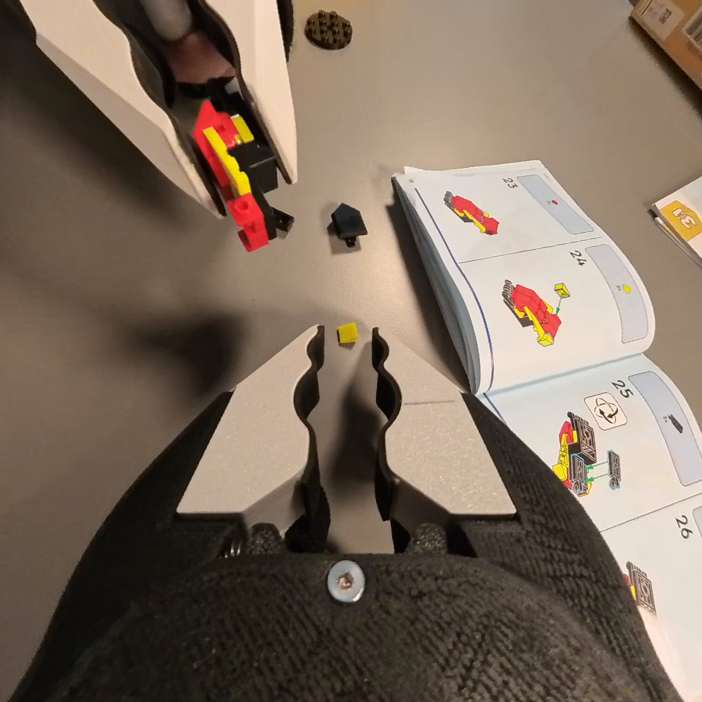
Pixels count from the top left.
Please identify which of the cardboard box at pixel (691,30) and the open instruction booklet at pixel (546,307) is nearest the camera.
open instruction booklet
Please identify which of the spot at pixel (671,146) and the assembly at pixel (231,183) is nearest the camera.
assembly at pixel (231,183)
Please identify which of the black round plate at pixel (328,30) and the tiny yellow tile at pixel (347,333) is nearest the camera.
tiny yellow tile
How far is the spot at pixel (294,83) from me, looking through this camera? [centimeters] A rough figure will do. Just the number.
21
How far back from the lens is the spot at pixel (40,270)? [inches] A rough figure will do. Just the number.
6
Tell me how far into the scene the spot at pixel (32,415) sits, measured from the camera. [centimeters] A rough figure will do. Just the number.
13
